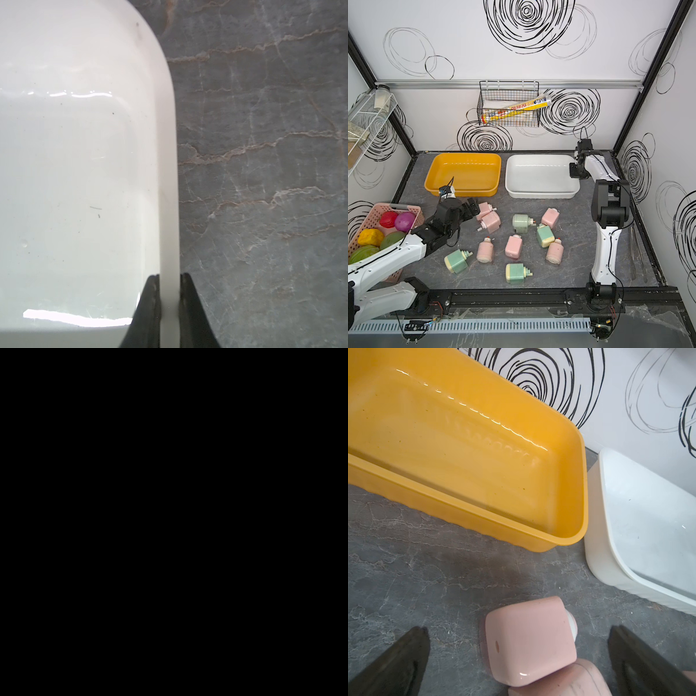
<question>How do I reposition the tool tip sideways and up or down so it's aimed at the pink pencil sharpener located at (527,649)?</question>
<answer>Move 0.008 m right and 0.062 m down to align with the pink pencil sharpener located at (527,649).</answer>
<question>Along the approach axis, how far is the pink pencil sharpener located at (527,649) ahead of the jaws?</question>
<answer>0.031 m along the approach axis.</answer>
